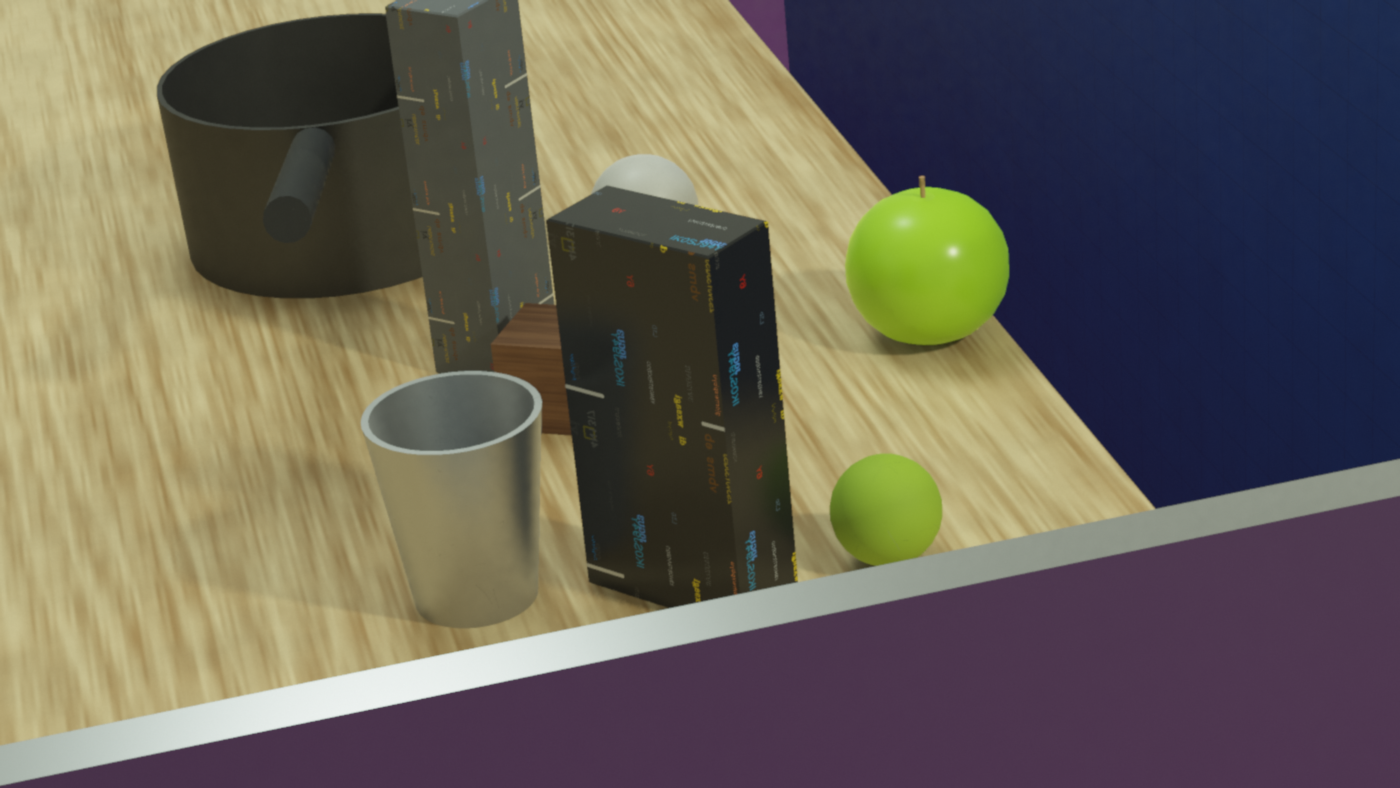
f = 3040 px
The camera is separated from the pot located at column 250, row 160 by 154 cm.
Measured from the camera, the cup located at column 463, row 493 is 122 cm away.
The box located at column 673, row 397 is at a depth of 120 cm.
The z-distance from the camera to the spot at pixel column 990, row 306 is 144 cm.
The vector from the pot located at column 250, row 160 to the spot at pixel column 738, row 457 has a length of 44 cm.
